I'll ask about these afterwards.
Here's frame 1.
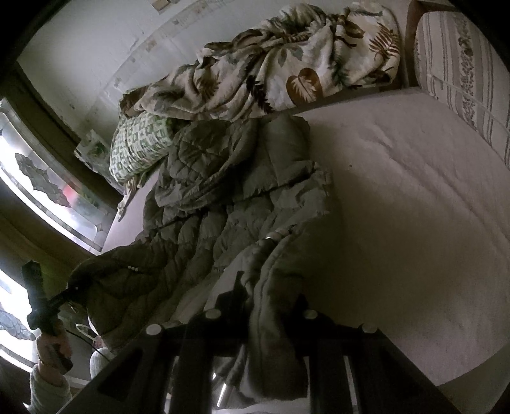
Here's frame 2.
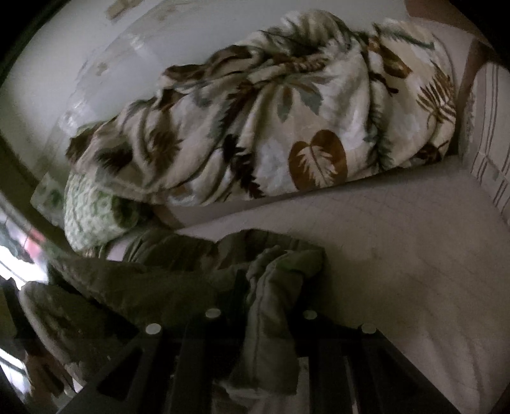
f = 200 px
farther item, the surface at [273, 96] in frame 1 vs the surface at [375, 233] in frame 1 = The surface at [273, 96] in frame 1.
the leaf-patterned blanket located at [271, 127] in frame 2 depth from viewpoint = 13 in.
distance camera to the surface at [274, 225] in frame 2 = 15 in.
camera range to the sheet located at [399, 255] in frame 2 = 10 in.
